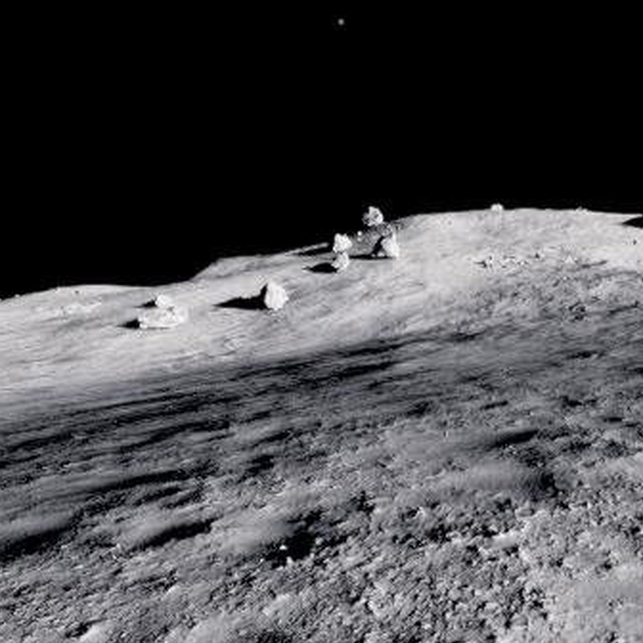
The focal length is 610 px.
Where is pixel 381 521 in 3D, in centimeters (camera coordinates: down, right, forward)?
(150, 44, 447)

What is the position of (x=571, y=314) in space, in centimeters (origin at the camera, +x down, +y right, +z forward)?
(-20, 1325, 3327)

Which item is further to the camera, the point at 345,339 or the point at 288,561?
the point at 345,339

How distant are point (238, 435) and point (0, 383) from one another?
28120 millimetres

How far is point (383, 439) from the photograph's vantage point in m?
7.35

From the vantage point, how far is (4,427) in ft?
44.0

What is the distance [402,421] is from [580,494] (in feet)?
12.5

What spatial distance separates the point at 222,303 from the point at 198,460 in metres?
46.1

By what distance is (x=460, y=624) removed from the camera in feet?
9.69

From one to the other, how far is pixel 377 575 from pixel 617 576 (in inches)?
51.9

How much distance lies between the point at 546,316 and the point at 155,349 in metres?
24.4

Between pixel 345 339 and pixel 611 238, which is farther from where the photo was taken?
pixel 611 238

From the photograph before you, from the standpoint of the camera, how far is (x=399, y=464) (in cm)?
608

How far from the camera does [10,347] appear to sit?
41.6 metres

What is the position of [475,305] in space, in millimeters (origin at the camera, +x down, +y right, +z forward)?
(-901, 10323, 41944)

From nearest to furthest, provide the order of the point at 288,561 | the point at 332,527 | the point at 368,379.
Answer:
1. the point at 288,561
2. the point at 332,527
3. the point at 368,379

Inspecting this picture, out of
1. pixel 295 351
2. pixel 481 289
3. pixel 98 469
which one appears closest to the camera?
pixel 98 469

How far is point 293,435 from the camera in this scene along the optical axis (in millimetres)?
8213

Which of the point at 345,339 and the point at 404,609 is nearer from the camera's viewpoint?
the point at 404,609

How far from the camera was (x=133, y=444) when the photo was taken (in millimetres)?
8849

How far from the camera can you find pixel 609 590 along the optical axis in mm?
3201

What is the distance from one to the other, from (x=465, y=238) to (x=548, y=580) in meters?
74.2

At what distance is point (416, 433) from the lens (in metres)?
7.52
